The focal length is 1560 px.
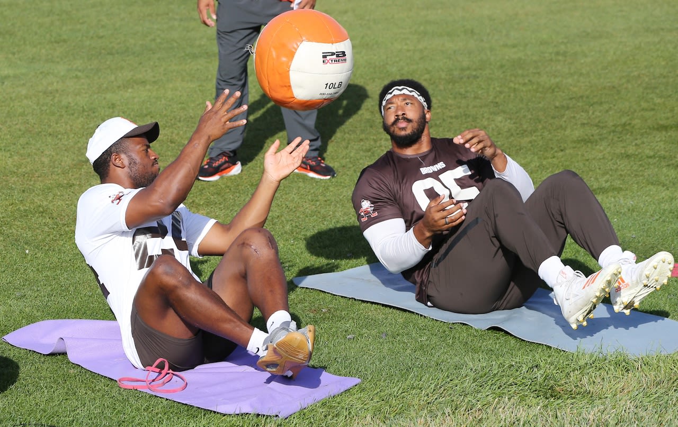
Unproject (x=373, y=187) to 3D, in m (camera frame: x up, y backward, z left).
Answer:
(0.19, -11.12, -0.25)

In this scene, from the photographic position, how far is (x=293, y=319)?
10.6 m

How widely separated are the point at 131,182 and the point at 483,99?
1391cm

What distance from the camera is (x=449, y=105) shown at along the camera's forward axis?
2202cm

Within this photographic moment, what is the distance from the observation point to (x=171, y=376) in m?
8.51

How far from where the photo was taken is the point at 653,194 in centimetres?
1576

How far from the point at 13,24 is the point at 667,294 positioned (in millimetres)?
19534

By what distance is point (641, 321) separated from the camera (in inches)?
400

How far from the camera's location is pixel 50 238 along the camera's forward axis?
13.9 meters

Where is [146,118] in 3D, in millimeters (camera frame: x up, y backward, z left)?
(1249, -20547, 2536)

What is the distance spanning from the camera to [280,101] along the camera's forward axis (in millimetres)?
11797

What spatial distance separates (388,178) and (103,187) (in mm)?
3006

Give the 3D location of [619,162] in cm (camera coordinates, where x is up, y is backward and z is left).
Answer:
(58, -1780, -321)

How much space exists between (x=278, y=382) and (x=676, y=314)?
11.2 ft

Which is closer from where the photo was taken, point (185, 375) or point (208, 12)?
point (185, 375)

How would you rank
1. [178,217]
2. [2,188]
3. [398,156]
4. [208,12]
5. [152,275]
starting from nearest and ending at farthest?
1. [152,275]
2. [178,217]
3. [398,156]
4. [2,188]
5. [208,12]

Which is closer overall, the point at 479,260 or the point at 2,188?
the point at 479,260

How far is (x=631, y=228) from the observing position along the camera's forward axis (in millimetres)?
13945

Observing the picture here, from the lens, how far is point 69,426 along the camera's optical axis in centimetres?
779

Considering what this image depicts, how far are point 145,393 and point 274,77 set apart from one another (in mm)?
3841

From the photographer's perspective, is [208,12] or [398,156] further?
[208,12]

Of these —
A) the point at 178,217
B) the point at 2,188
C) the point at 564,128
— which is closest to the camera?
the point at 178,217

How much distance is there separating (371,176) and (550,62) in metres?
14.8
